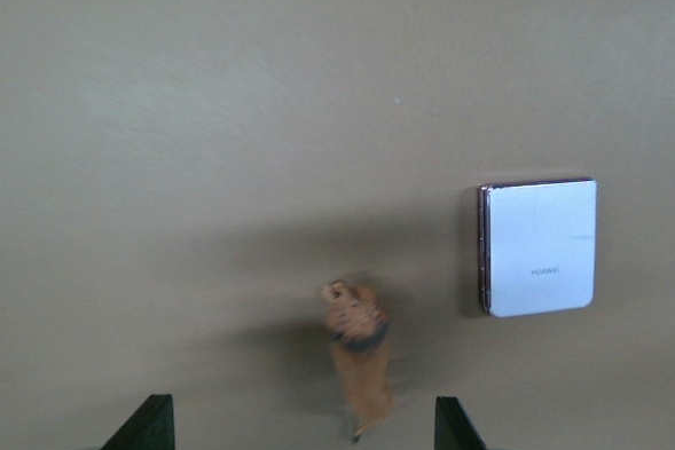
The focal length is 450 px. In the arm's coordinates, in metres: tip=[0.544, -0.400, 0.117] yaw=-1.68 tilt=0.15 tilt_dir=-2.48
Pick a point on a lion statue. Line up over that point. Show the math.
Lion statue: at (360, 353)
Spot straight below the gripper: (297, 300)
Error right in the picture ~ 0.030 m
Error up in the picture ~ -0.011 m
Picture right, in the arm's axes = (cos(yaw), sin(yaw)) = (cos(-1.68), sin(-1.68)) = (-0.109, -0.994)
Picture up, in the arm's axes = (-sin(yaw), cos(yaw)) = (0.994, -0.109)
Move = error right * picture right + error up * picture up = 0.030 * (-0.109, -0.994) + (-0.011) * (0.994, -0.109) = (-0.014, -0.029) m
Target = tip + move = (0.544, -0.400) + (-0.014, -0.029) = (0.530, -0.429) m
Length of the move = sqrt((-0.014)**2 + (-0.029)**2) = 0.032 m
Already lined up (within 0.02 m)? 0.032 >= 0.02, so no
